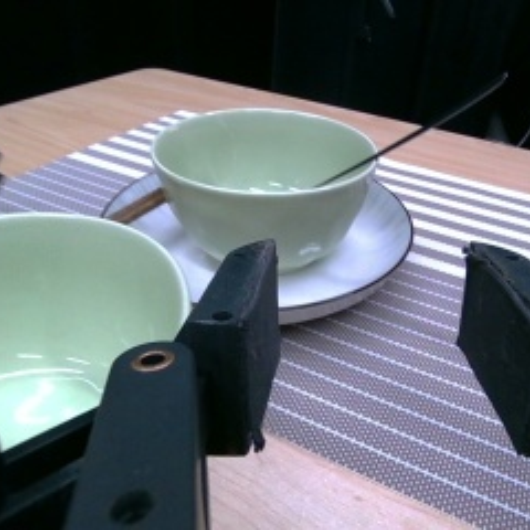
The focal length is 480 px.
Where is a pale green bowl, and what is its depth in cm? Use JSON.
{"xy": [244, 160], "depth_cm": 31.5}
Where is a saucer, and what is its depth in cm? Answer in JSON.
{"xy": [354, 268], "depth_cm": 28.6}
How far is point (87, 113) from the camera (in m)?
0.49
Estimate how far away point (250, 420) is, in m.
0.08
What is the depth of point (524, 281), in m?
0.09
